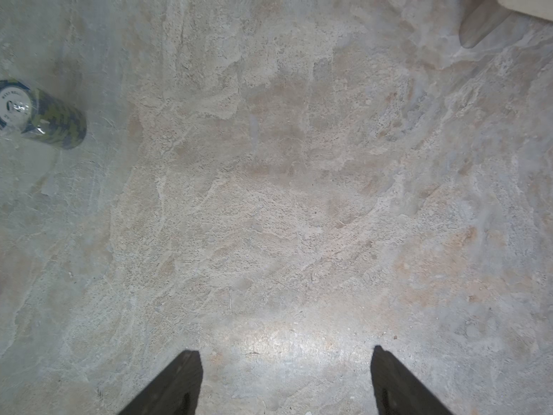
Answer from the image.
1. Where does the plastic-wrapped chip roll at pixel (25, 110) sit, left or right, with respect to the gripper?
Left
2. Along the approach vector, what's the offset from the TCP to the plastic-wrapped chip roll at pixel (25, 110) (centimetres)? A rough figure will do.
Around 13 centimetres
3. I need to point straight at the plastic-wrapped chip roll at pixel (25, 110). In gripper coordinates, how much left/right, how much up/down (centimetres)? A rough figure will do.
Left 19 centimetres, then up 8 centimetres
